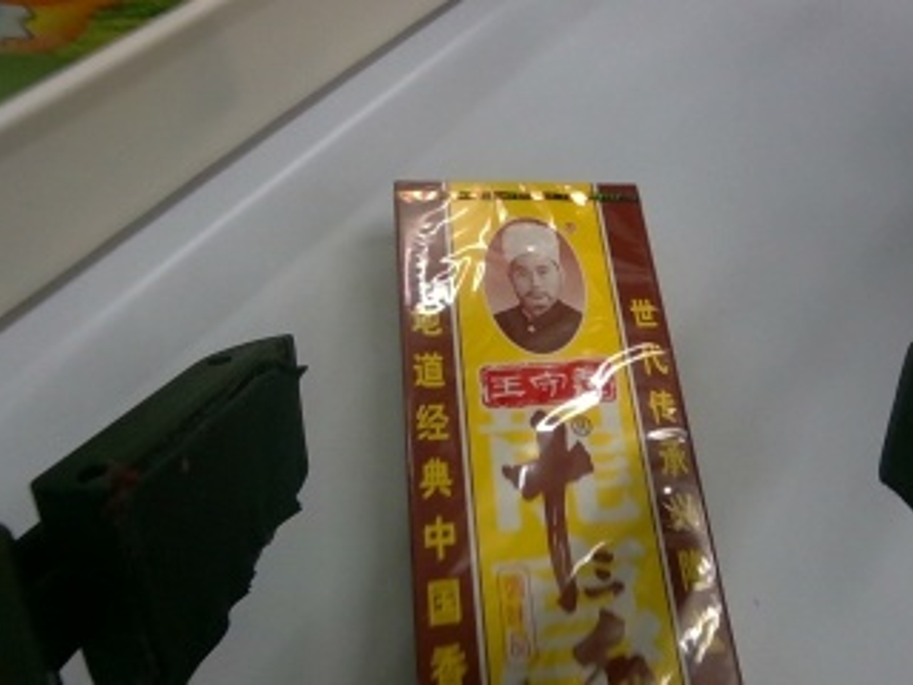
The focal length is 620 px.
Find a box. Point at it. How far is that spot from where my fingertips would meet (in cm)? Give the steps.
Where the fingertips would meet: at (593, 378), depth ≈ 11.2 cm
Box: at (569, 583), depth ≈ 11.2 cm
Ahead = object depth − fingertip depth = 11.2 − 11.2 = 0.0 cm
Right of the fingertips ≈ -0.4 cm
Down from the fingertips ≈ 3.7 cm
Distance = √(ahead² + right² + down²) = √(0.0² + (-0.4)² + 3.7²) = 3.7 cm
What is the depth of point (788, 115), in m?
0.206
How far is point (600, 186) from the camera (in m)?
0.149
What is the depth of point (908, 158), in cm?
20.8
